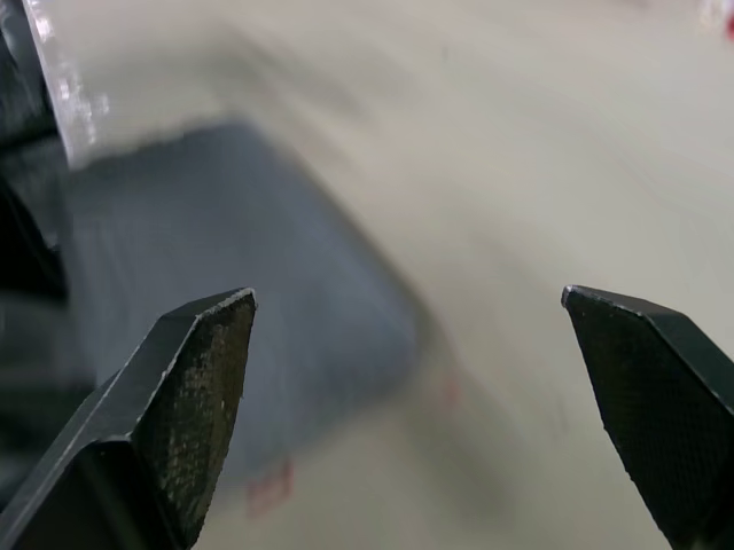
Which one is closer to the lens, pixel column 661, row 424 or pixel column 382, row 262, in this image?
pixel column 661, row 424
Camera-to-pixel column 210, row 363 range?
2.9 in
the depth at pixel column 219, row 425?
3.0 in
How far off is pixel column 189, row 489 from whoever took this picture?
2.6 in
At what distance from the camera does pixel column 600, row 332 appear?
3.4 in
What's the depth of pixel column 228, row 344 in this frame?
3.3 in
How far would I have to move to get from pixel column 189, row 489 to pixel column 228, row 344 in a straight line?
1.0 in
